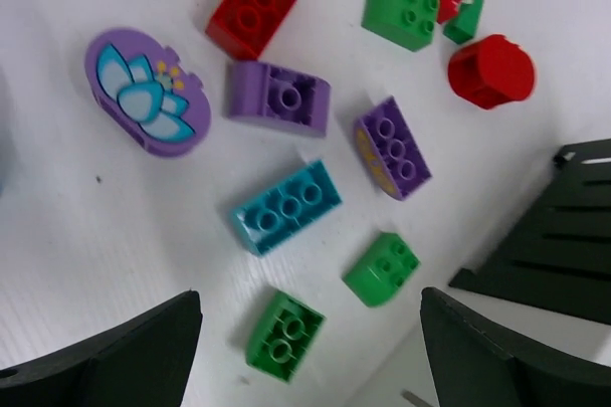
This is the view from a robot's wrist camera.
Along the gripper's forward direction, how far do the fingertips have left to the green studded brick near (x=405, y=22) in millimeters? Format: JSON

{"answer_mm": 198}

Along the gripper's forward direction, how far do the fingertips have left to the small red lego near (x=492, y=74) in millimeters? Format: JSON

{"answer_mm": 196}

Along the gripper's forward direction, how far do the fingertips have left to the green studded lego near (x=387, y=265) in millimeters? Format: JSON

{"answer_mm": 82}

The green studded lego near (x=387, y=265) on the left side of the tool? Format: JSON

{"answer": false}

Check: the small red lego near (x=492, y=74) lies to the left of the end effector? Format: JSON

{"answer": false}

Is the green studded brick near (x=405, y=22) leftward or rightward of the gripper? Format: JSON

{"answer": "right"}

